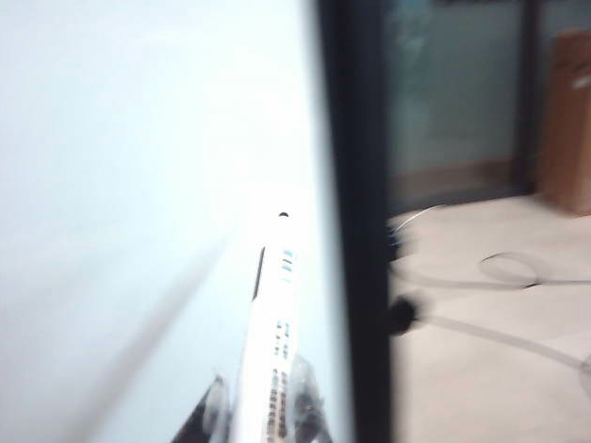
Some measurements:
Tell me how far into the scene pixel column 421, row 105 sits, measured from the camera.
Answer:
98.4 in
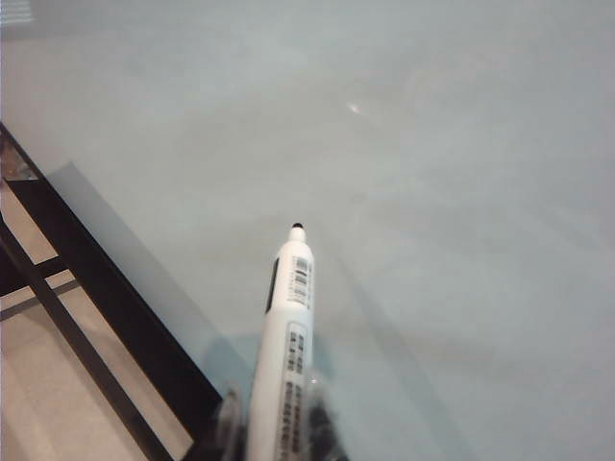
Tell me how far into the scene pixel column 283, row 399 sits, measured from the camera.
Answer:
3.9 in
